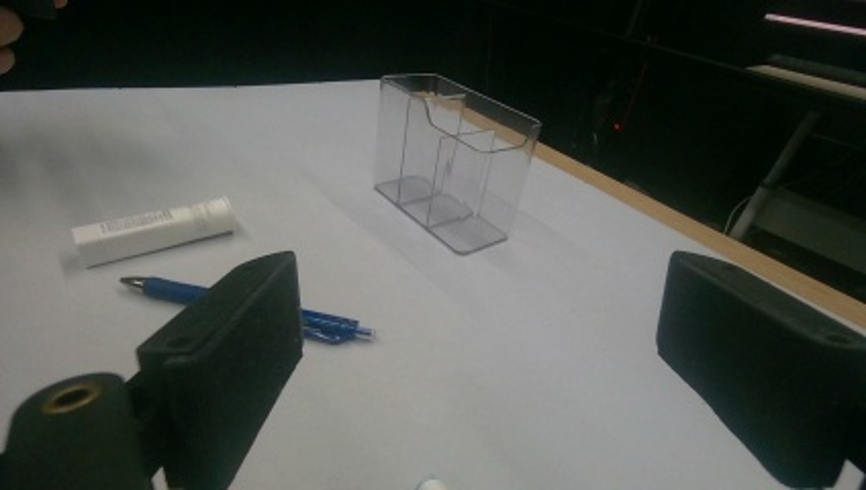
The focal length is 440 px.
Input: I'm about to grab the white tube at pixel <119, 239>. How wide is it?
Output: Around 2 cm.
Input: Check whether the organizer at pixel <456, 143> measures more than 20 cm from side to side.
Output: No.
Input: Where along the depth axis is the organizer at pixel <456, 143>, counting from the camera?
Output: Around 31 cm.
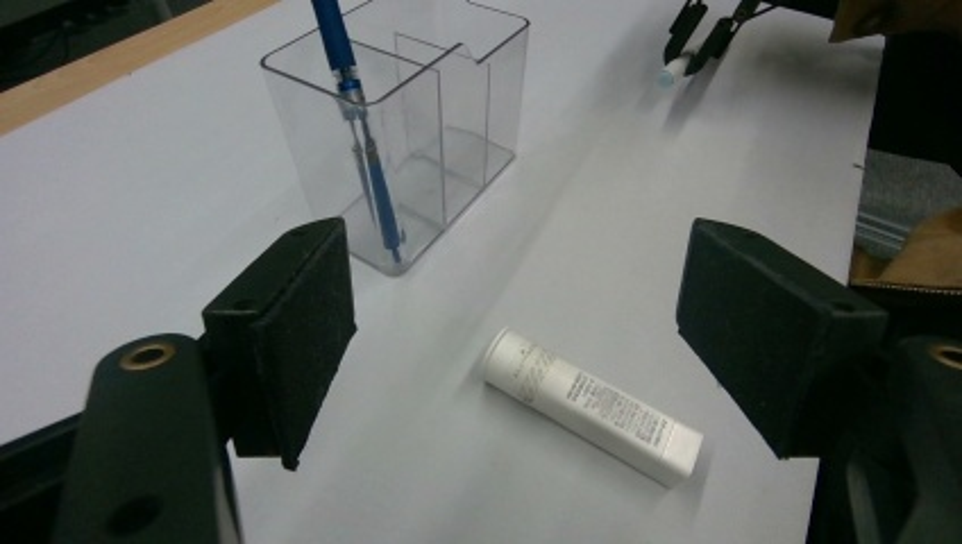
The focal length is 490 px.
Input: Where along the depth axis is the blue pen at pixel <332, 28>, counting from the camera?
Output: Around 21 cm.
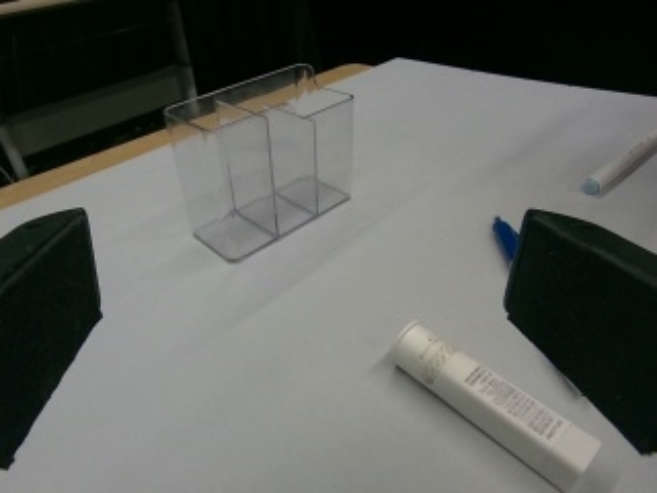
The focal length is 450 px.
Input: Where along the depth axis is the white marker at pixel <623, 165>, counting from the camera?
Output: Around 36 cm.
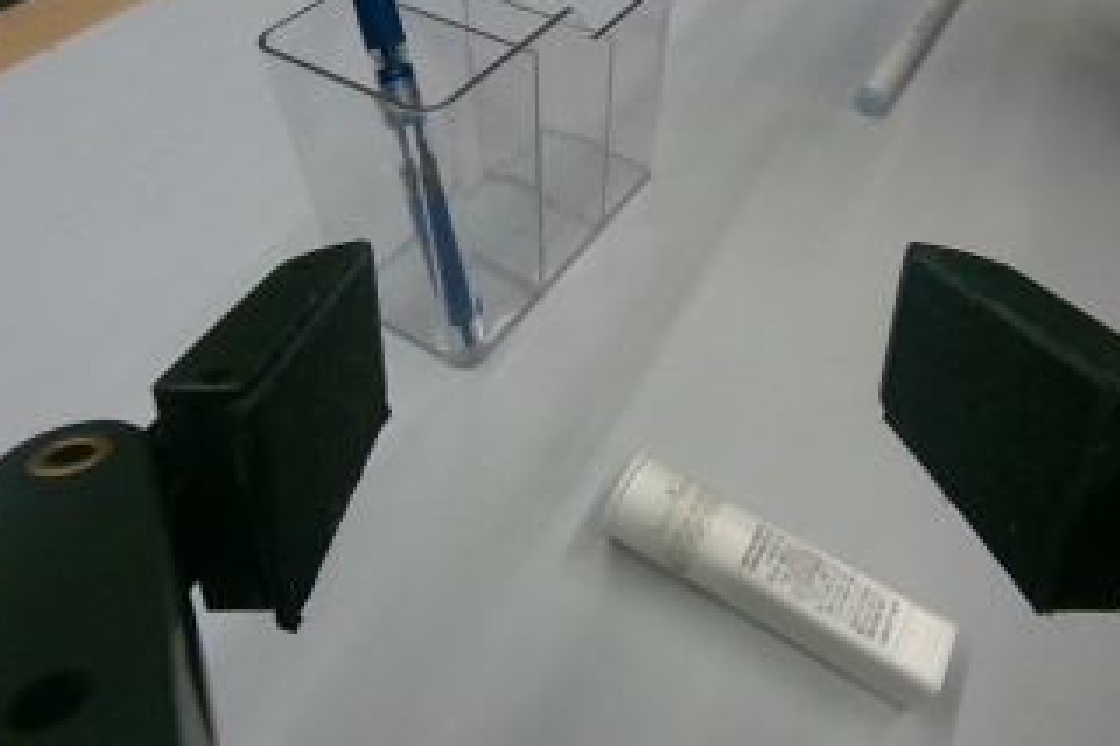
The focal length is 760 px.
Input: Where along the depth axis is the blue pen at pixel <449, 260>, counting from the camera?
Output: Around 22 cm.
